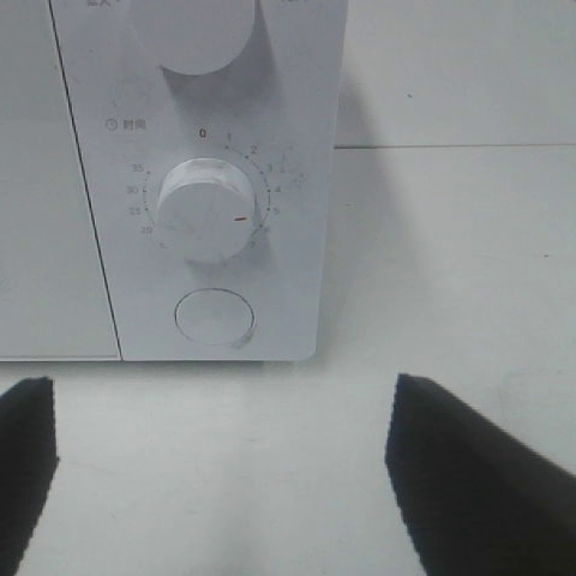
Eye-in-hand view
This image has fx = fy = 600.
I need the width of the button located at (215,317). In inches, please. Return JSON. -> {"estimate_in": 1.4}
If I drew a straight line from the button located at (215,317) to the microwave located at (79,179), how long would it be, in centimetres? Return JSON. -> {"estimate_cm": 8.6}
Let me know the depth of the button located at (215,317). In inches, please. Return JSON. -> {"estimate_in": 10.6}
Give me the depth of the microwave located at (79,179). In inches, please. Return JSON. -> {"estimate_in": 9.0}
